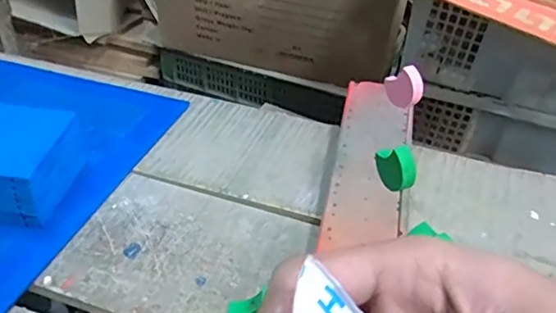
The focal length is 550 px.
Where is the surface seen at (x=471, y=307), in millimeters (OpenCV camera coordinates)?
(58, 46, 166)

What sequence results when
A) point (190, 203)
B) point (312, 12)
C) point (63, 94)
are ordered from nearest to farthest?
point (190, 203), point (63, 94), point (312, 12)

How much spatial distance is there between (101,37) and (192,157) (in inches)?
39.64

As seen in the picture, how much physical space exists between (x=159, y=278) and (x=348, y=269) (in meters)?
0.40

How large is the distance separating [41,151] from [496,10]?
585 mm

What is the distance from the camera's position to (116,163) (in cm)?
66.6

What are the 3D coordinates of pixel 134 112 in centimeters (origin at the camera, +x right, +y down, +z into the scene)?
(-19.5, -6.0, 74.7)

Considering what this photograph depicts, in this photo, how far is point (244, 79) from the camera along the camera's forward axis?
4.802ft

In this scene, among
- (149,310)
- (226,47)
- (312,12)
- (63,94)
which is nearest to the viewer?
(149,310)

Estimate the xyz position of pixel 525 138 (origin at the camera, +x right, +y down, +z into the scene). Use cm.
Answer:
(38.6, -2.8, 86.0)

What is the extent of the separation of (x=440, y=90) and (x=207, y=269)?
0.51 meters

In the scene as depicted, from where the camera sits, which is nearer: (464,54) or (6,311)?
(6,311)

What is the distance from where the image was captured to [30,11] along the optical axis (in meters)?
1.48

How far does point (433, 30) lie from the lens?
828mm

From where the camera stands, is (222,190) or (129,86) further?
(129,86)

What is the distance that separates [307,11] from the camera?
50.20 inches

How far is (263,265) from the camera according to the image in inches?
21.87

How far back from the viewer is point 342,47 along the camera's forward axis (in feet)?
4.30

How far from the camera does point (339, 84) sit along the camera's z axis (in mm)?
1366

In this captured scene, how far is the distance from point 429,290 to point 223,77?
1.36 meters

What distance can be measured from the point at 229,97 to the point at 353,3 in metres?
0.47

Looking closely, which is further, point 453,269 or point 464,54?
point 464,54

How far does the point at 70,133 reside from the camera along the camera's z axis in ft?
2.03
